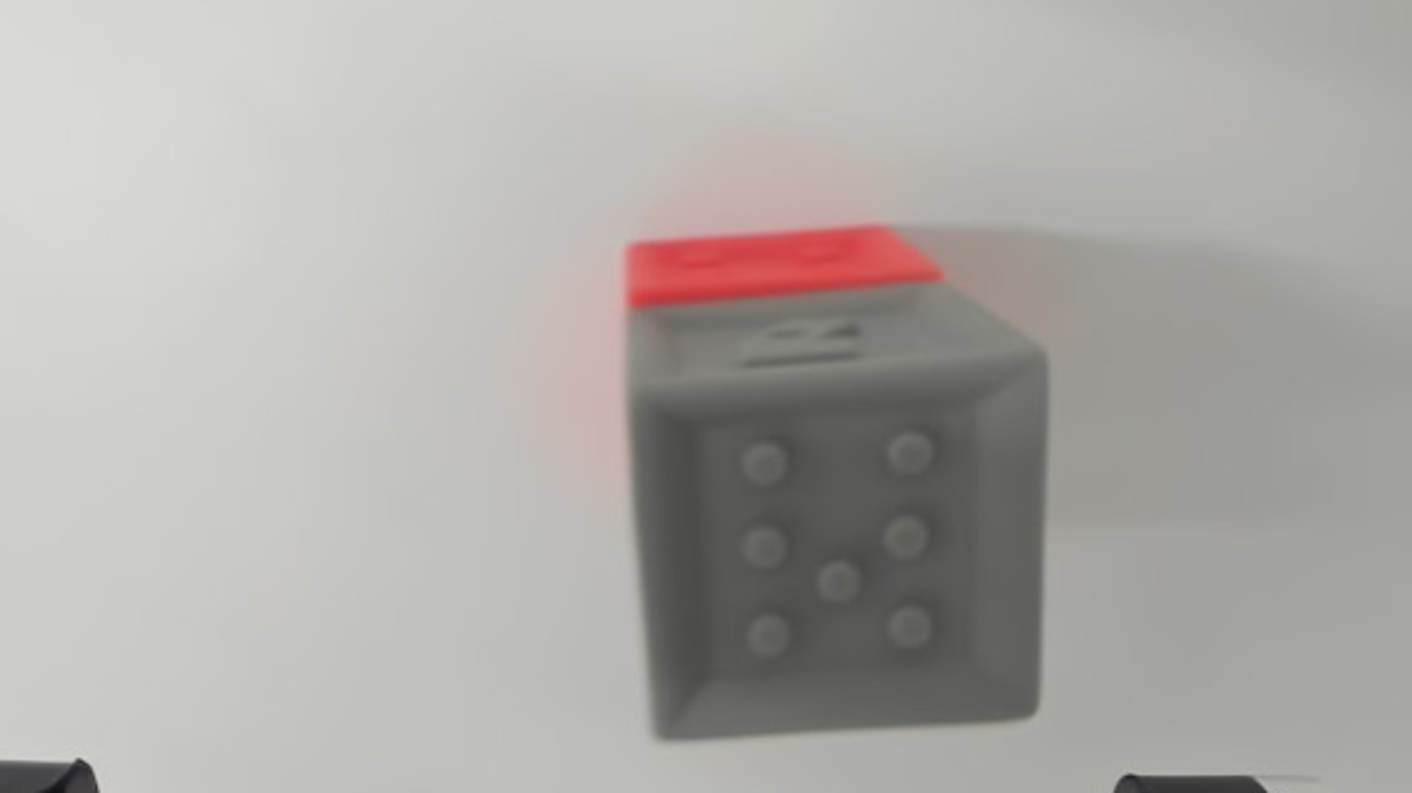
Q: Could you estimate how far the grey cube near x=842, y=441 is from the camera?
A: Its depth is about 0.171 m.
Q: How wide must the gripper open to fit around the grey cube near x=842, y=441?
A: I'd estimate 0.055 m.
